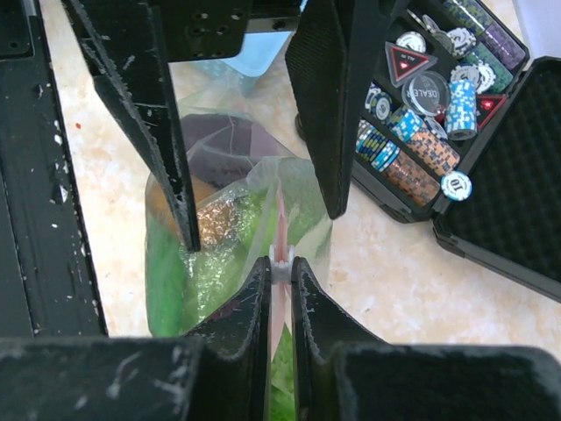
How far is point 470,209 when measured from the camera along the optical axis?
476 mm

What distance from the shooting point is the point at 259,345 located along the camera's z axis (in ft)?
0.231

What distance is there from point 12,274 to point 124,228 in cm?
11.6

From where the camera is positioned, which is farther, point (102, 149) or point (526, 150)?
point (526, 150)

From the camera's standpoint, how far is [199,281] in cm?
19.6

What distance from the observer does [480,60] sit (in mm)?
502

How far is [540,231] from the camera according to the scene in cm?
43.9

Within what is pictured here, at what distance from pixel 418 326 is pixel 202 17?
48.1 centimetres

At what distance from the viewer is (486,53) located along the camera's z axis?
1.658 ft

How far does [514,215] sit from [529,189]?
4.3cm

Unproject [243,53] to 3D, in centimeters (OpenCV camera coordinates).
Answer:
(-4.7, -19.9, 48.5)

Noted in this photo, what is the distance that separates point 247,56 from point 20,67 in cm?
25.5

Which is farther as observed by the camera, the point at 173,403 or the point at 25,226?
the point at 25,226

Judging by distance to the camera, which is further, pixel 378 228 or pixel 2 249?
pixel 378 228

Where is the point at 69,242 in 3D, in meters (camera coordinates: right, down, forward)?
(-0.228, 0.035, 0.416)

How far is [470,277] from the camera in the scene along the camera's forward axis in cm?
53.3

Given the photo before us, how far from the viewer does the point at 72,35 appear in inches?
17.64

